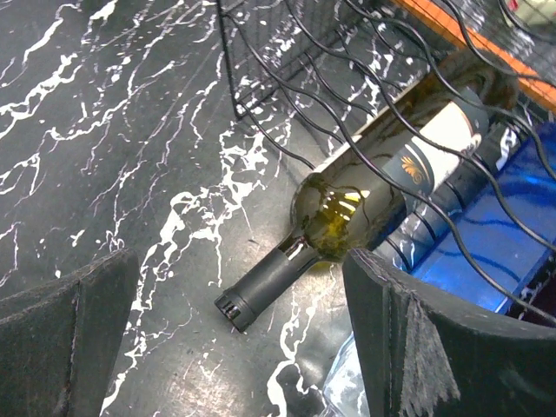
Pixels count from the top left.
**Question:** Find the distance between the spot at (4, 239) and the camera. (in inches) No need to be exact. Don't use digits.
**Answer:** Thirteen inches.

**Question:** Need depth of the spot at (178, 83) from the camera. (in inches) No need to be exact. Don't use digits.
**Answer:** Fifteen inches.

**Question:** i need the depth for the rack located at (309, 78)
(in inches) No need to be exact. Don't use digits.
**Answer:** Fifteen inches.

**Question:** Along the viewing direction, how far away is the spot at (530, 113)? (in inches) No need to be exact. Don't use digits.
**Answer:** Fifteen inches.

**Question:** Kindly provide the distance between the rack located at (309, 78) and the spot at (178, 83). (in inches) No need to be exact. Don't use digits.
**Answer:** Five inches.

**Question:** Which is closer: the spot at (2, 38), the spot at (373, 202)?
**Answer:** The spot at (373, 202).

